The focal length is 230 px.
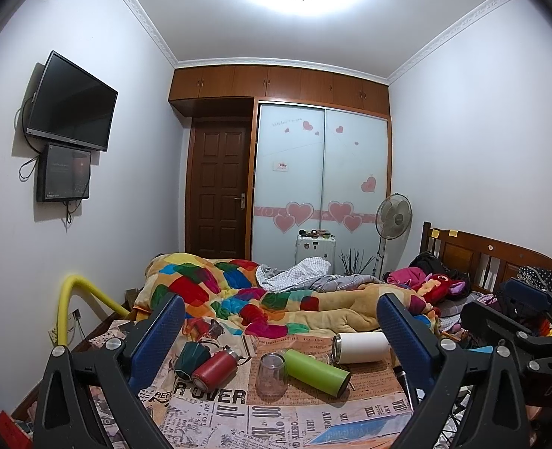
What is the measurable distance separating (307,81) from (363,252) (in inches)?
78.85

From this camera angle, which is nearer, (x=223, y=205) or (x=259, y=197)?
(x=259, y=197)

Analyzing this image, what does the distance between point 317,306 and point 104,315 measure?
1.499 meters

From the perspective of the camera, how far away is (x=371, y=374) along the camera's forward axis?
45.3 cm

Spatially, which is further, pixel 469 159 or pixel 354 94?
pixel 354 94

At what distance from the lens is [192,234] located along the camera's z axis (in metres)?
2.994

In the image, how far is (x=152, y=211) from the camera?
2.139 m

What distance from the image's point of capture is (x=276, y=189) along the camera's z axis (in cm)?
237.0

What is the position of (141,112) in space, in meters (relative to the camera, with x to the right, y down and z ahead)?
(-1.222, -1.020, 1.649)

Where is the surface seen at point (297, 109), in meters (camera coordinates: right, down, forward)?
(0.227, -1.243, 2.268)

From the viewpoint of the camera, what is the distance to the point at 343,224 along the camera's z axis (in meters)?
2.409

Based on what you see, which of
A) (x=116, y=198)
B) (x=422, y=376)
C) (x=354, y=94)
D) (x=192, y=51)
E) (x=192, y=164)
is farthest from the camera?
(x=192, y=164)

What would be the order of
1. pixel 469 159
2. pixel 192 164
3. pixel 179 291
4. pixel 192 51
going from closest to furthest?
pixel 179 291 < pixel 469 159 < pixel 192 51 < pixel 192 164

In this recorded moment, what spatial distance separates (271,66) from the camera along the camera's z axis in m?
2.143

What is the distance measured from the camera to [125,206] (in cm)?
161.4

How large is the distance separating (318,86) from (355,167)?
1005mm

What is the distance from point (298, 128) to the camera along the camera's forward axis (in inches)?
90.33

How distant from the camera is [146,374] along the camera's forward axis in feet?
0.210

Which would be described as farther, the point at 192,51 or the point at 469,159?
the point at 192,51

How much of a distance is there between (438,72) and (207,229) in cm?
317.5

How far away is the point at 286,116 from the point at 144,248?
1985 millimetres

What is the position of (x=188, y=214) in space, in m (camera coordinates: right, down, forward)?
(-1.180, -0.135, 2.946)

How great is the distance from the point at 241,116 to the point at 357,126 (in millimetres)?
1490
